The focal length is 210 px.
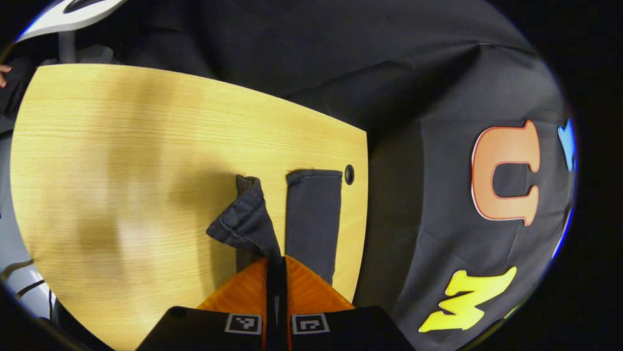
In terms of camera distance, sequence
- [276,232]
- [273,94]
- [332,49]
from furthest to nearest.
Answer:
[273,94] > [332,49] > [276,232]

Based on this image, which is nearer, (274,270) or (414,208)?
(274,270)

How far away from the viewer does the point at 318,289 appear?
3.82 inches

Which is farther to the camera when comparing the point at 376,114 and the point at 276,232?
the point at 376,114

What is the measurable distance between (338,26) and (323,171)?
508 millimetres

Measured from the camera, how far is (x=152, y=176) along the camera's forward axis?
172 mm

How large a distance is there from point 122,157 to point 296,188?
0.276m

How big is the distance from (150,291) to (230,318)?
20.6 centimetres

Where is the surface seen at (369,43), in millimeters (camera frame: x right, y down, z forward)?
(196, -453, 486)

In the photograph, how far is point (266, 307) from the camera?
78 millimetres

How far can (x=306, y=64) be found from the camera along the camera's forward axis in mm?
620

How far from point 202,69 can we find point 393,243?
96.3cm

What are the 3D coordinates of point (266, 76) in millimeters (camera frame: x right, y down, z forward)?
(-155, -422, 670)

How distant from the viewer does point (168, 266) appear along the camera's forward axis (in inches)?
6.98

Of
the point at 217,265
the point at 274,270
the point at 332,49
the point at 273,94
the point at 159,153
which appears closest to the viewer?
the point at 274,270

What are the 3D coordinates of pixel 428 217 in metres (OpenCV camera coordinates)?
(0.353, 0.138, 0.527)

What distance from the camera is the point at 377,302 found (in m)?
0.626

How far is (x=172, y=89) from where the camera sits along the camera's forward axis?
183 millimetres

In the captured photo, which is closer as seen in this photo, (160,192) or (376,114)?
(160,192)

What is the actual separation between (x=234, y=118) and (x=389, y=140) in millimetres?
503

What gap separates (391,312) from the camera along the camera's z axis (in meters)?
0.579

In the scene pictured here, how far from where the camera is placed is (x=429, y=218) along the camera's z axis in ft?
1.720

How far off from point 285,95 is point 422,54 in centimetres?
54.3
